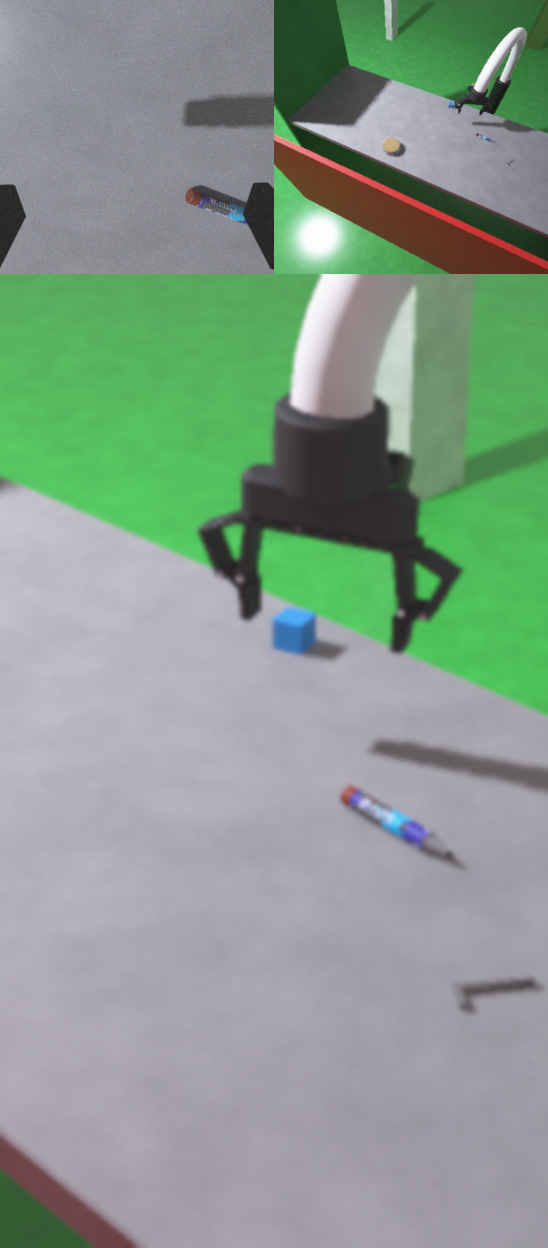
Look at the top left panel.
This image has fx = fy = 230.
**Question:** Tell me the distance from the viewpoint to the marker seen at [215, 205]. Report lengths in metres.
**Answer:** 0.203 metres.

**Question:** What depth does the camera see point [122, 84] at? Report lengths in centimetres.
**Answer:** Roughly 16.1 centimetres from the viewpoint.

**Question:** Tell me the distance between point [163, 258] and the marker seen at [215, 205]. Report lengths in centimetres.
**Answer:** Around 10.8 centimetres, point to point.

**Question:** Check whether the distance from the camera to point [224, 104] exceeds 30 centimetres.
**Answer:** No

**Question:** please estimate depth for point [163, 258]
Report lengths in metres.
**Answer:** I'd estimate 0.264 metres.

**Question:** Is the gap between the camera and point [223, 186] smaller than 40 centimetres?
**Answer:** Yes

